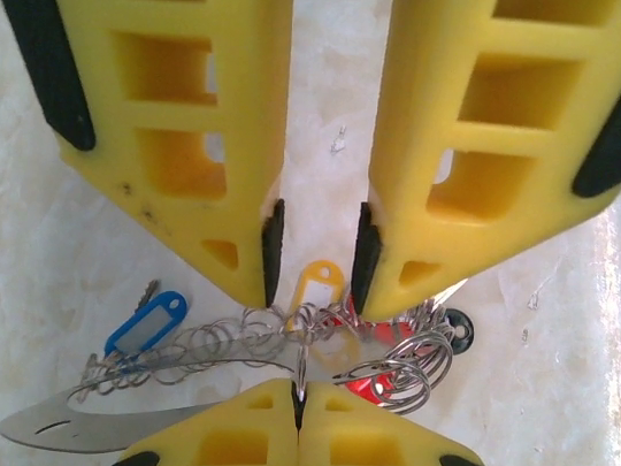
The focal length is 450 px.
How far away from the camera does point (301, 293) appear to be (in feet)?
0.772

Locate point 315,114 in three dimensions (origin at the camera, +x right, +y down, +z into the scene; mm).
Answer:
(3, -65, 249)

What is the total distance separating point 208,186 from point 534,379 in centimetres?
20.1

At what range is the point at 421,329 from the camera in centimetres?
21.9

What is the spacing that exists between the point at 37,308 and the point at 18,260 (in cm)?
3.4

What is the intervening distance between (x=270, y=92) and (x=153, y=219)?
0.024 meters

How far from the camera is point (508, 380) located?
211mm

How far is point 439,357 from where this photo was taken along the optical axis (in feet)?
0.713

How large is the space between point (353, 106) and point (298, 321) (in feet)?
0.388

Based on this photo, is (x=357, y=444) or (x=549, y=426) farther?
(x=549, y=426)

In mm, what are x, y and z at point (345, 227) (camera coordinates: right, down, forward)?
(18, -3, 236)

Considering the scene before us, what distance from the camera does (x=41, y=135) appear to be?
0.931 ft

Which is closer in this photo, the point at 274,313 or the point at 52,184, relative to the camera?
the point at 274,313

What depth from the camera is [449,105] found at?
49mm

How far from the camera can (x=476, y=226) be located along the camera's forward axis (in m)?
0.058

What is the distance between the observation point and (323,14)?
0.258 metres

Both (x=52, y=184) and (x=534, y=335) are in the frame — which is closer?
(x=534, y=335)
